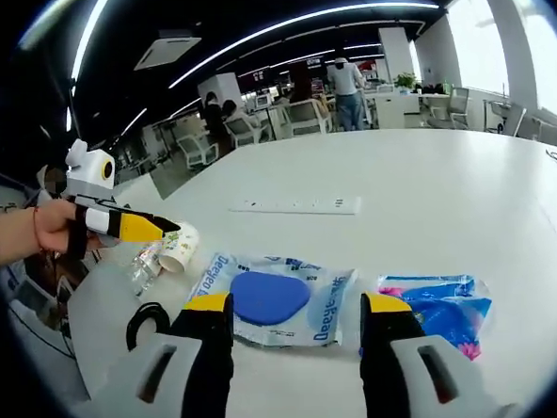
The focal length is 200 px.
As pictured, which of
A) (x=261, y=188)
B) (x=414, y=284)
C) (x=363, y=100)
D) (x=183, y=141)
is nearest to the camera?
(x=414, y=284)

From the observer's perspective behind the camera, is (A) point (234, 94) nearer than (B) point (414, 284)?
No

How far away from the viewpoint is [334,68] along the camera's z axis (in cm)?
195.4

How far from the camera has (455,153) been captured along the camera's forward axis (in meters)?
0.385

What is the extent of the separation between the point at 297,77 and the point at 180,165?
3.599 metres

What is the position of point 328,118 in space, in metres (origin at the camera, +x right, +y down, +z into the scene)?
(0.670, -1.235, 2.440)

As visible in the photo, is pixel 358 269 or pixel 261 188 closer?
pixel 358 269

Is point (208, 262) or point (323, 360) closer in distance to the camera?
point (323, 360)

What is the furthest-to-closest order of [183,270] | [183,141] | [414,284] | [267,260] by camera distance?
[183,141], [183,270], [267,260], [414,284]

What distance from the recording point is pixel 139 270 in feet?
0.954

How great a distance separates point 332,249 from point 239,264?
137 millimetres

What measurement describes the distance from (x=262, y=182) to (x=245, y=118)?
7.648 feet

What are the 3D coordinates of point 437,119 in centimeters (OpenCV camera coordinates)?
(224.9, -128.6, 192.8)

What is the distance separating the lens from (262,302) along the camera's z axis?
0.218 metres

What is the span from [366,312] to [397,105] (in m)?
3.002

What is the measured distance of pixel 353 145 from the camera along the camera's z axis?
0.624 metres

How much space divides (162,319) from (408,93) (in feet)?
10.784

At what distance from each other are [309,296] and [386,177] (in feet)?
1.059

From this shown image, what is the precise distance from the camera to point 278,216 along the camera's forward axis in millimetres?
391

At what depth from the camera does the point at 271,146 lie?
0.923m

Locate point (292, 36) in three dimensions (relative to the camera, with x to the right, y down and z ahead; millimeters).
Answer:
(256, -4424, 3651)

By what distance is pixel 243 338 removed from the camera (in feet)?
0.637

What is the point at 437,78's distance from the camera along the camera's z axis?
115.04 inches
